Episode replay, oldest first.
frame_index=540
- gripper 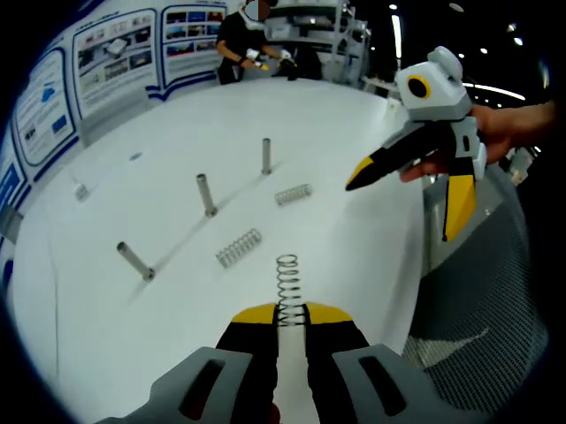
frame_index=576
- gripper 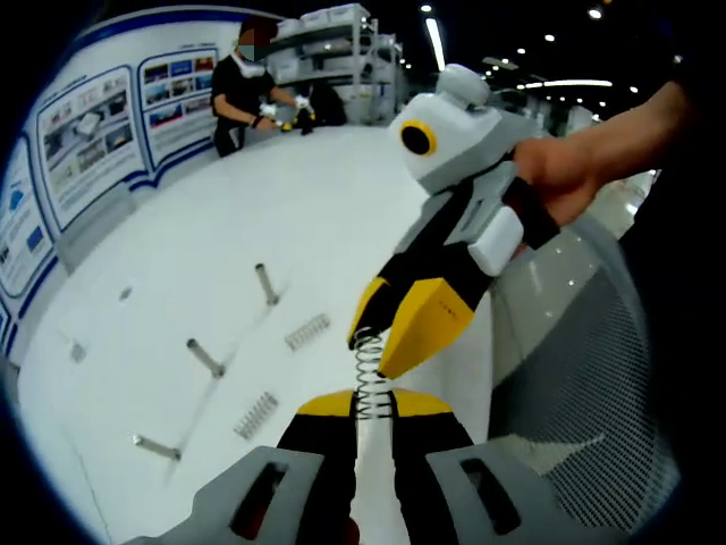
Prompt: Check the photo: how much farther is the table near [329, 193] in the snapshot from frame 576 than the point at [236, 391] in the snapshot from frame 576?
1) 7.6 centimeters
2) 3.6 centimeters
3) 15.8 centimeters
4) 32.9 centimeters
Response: 4

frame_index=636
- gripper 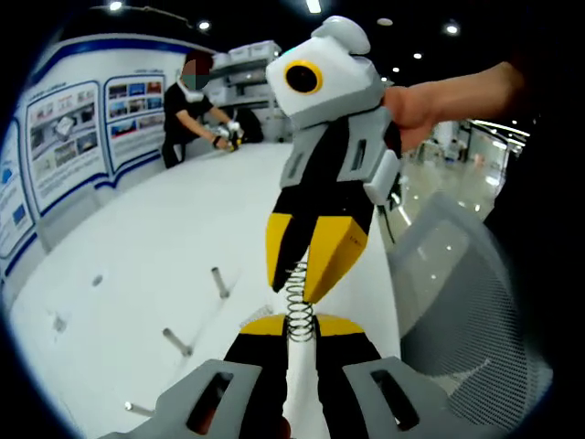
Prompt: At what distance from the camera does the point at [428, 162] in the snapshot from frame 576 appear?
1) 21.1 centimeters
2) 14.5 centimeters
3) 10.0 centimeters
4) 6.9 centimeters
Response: 2

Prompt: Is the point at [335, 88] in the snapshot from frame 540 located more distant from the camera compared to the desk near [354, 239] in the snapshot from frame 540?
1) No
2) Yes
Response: 2

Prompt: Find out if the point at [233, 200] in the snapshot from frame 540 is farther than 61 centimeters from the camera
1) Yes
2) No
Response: 2

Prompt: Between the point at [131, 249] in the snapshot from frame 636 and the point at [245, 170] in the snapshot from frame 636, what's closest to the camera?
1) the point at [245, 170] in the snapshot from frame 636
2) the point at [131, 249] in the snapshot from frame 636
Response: 2

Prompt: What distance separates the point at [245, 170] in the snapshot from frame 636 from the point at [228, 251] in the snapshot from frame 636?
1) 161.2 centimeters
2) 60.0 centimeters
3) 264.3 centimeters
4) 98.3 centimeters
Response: 2

